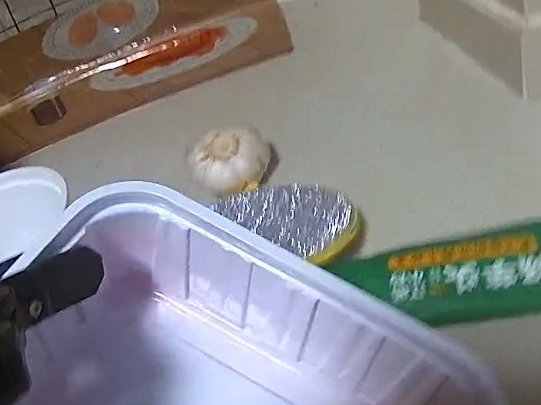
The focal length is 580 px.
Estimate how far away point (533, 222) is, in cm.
28.1
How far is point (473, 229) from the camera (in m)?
0.32
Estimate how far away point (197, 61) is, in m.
0.52
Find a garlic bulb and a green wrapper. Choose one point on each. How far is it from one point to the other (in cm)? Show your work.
Garlic bulb: at (230, 159), depth ≈ 36.5 cm
Green wrapper: at (513, 270), depth ≈ 25.8 cm
Offset in the image plane ≈ 16.5 cm
Depth offset = 36.5 - 25.8 = 10.7 cm
Distance = √(offset in the image plane² + depth offset²) = √(16.5² + 10.7²) = 19.7 cm
